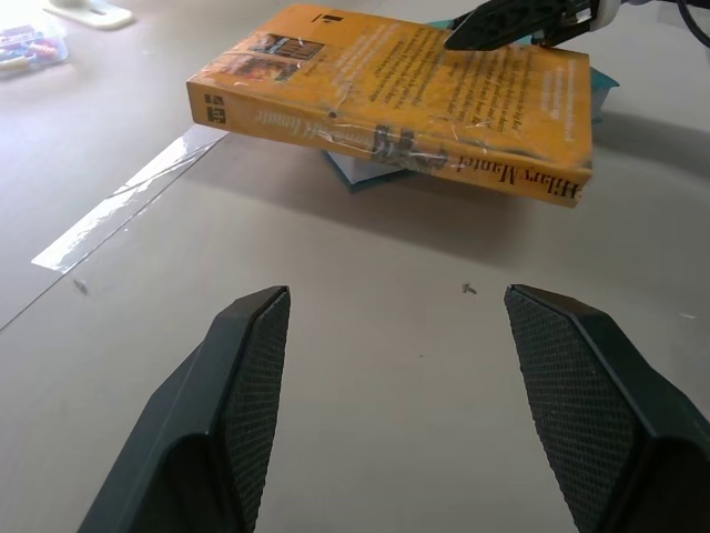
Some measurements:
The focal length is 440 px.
How far off is point x=256, y=67 from whoever took this picture? Answer: About 0.281 metres from the camera.
Check whether the distance from the camera to point x=69, y=37 is below 0.6 metres. Answer: yes
Does the camera see point x=260, y=110 at a greater distance than point x=124, y=337? Answer: yes
Could you work out the distance between point x=124, y=337 and point x=257, y=429? Answer: Approximately 0.171 metres.
